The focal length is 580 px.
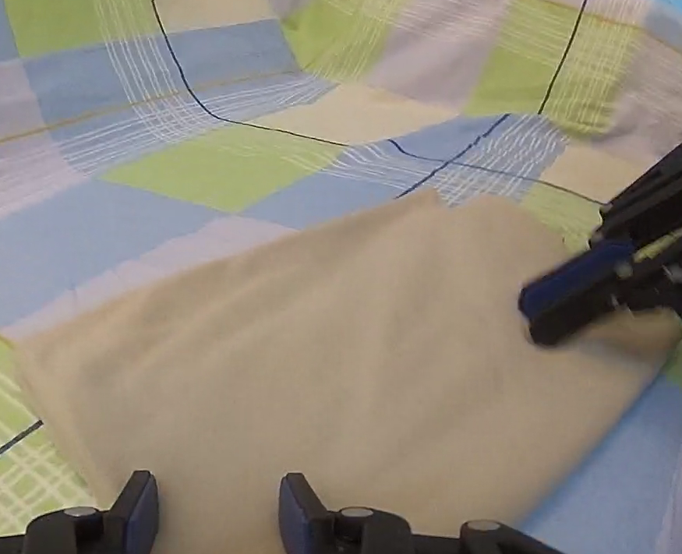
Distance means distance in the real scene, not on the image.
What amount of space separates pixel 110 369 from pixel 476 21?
588 mm

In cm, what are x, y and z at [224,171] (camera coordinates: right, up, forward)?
(-8.8, 8.3, 44.2)

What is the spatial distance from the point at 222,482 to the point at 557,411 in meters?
0.13

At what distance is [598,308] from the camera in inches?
9.10

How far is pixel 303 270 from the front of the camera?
0.26 m

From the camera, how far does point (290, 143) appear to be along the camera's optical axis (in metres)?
0.50

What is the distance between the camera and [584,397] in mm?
219

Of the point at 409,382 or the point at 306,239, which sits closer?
the point at 409,382

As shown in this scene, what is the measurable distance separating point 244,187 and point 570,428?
286mm

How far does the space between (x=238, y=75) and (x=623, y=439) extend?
55.6 centimetres

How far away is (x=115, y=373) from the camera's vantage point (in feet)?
0.60

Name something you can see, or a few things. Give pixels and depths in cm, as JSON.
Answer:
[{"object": "beige folded garment", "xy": [330, 358], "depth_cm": 21.0}]

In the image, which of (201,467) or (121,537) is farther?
(201,467)

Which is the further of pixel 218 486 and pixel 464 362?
pixel 464 362

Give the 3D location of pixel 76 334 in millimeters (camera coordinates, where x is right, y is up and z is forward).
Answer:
(-96, -20, 197)

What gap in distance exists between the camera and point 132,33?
52.5 centimetres

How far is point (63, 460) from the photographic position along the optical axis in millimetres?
180

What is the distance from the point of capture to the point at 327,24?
697 mm
